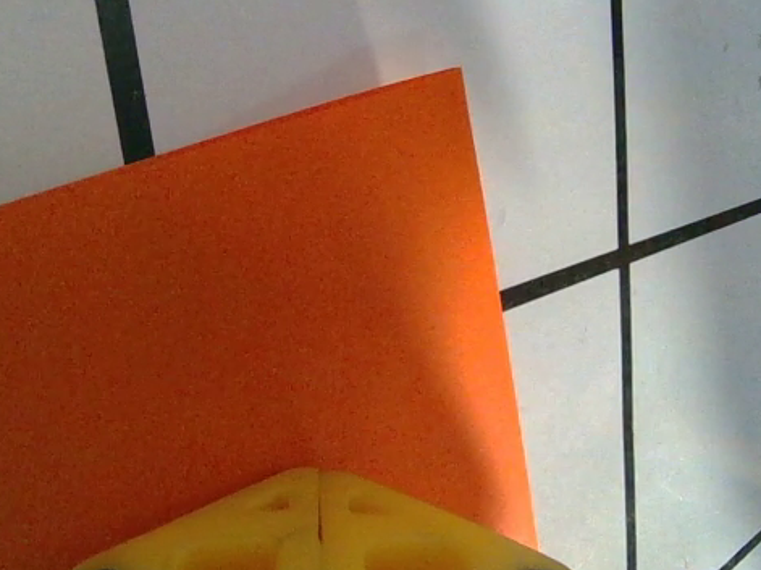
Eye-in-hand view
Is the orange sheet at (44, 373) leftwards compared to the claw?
yes
